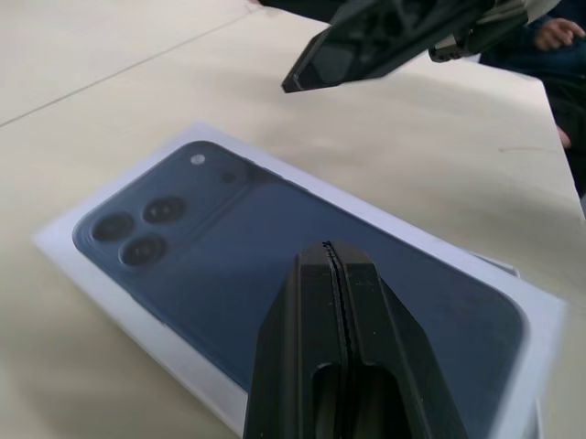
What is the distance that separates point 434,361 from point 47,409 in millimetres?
128

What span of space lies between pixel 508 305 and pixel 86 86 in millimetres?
304

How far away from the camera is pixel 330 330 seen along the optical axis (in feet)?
0.21

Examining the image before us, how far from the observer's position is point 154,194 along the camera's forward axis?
0.548 feet

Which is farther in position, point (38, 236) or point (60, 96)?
point (60, 96)

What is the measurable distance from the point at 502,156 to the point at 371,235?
0.22m

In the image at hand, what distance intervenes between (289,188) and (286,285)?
10.0cm

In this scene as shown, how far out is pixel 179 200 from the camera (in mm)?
164

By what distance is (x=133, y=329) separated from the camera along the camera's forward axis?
0.12 metres

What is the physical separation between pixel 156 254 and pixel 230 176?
54 millimetres

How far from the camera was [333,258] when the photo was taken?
81mm

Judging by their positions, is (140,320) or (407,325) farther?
(140,320)

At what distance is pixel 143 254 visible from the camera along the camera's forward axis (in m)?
0.14

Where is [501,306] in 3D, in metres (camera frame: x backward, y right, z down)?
(-0.116, 0.067, 0.028)

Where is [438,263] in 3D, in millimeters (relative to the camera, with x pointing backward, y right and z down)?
(-128, 51, 15)

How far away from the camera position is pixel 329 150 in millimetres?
245

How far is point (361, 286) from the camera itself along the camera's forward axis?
7.0cm

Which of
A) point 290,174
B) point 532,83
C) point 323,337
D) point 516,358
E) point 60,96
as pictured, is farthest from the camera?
point 532,83

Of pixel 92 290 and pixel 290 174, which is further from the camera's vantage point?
pixel 290 174

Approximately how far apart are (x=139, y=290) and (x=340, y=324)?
0.306 feet

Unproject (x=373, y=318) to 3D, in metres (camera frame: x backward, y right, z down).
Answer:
(-0.064, 0.014, 0.017)

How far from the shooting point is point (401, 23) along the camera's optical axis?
12.4 centimetres

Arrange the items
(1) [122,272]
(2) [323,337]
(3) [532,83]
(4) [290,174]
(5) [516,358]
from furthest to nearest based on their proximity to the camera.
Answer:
(3) [532,83] → (4) [290,174] → (1) [122,272] → (5) [516,358] → (2) [323,337]
